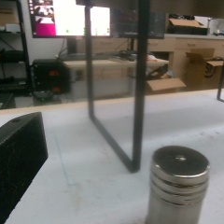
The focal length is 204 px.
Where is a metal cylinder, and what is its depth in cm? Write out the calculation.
Pixel: (177, 187)
Edges: (150, 183), (206, 189)
Size in pixels = sqrt((206 - 150)^2 + (189 - 183)^2) = 56 px
Actual size ≈ 3.7 cm
Distance = focal length * actual size / size in pixels = 204 * 3.7 / 56 = 13.5 cm
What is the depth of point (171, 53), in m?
2.808
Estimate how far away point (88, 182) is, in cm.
23.5
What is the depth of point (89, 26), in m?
0.355
